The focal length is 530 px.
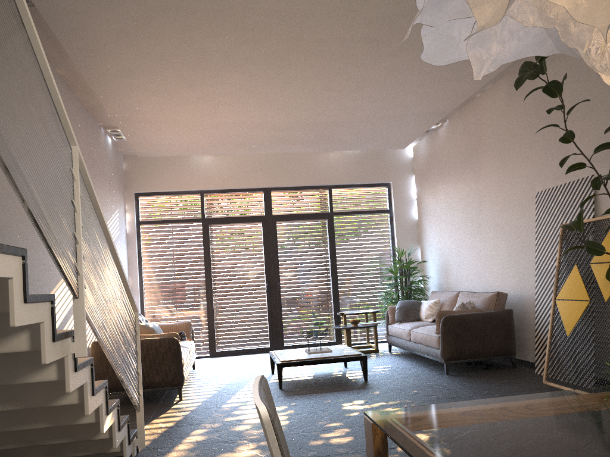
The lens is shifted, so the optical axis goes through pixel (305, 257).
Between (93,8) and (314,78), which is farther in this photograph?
(314,78)

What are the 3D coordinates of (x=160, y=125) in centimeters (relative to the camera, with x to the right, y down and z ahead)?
(-195, -178, 713)

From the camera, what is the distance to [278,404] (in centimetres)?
515

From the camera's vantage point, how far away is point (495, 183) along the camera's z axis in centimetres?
684

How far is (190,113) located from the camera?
22.1 feet

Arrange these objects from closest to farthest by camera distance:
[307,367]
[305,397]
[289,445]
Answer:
[289,445]
[305,397]
[307,367]

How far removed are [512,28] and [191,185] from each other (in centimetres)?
817

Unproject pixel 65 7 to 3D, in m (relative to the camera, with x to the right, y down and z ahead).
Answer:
(-1.86, -1.94, 4.08)

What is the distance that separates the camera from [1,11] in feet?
5.67

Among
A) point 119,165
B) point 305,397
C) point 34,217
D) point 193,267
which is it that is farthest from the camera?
point 193,267

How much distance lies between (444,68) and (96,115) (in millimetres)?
4402

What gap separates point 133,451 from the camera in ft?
12.5

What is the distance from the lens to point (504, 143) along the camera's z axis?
6.58m

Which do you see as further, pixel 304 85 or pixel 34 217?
pixel 304 85

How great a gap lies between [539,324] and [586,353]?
40.6 inches

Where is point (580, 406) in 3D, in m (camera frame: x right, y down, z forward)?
(0.88, 0.47, 1.68)

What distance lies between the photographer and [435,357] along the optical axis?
636 cm

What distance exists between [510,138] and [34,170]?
19.0 ft

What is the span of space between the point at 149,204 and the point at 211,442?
235 inches

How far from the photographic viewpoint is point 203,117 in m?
6.90

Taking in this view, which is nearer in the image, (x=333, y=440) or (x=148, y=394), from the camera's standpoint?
(x=333, y=440)

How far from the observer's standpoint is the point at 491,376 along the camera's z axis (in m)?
5.85

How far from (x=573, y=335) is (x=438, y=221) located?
158 inches
